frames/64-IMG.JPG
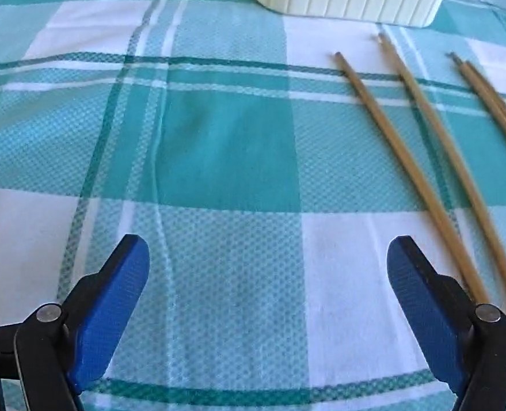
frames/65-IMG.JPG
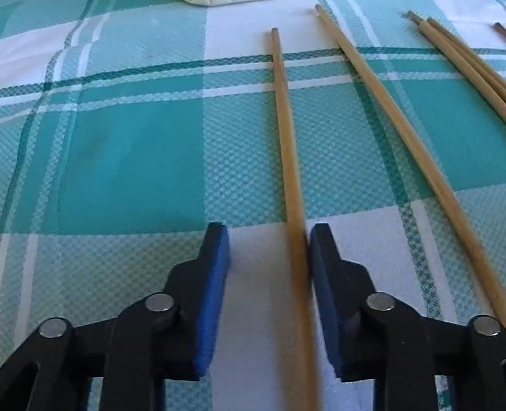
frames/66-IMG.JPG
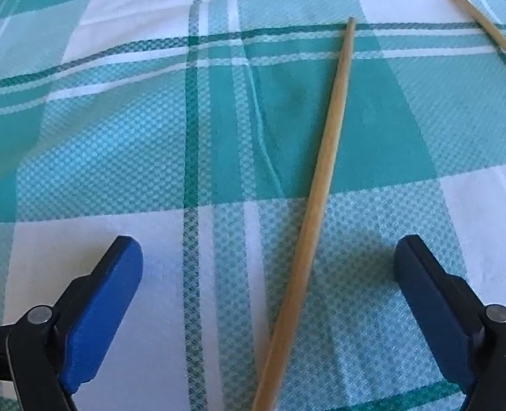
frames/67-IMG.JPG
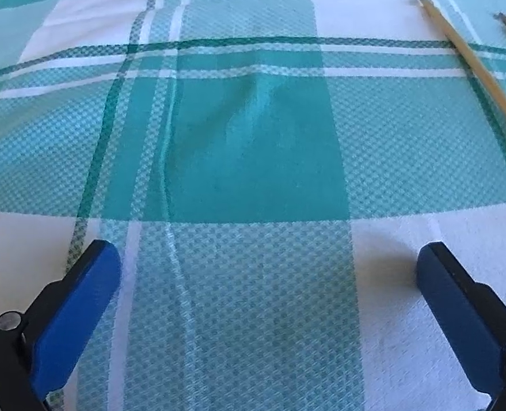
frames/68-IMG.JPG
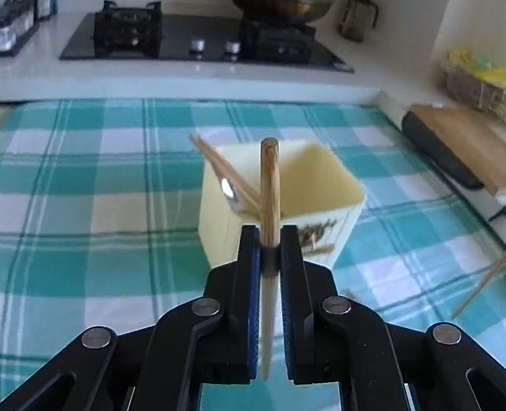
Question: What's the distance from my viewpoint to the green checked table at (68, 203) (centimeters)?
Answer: 46.0

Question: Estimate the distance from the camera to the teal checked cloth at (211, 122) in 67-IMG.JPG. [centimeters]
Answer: 14.1

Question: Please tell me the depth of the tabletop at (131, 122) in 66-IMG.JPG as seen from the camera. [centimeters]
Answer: 14.6

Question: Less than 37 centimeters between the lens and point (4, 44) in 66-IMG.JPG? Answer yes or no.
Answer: yes

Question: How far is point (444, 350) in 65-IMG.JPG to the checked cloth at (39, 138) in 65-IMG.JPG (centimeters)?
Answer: 18.8

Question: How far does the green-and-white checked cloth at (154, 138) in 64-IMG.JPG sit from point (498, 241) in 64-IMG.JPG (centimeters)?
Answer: 18.1

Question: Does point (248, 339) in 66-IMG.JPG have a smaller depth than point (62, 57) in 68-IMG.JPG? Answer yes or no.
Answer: yes

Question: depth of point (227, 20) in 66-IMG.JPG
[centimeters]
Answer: 17.4

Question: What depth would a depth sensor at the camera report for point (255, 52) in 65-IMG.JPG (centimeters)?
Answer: 18.1

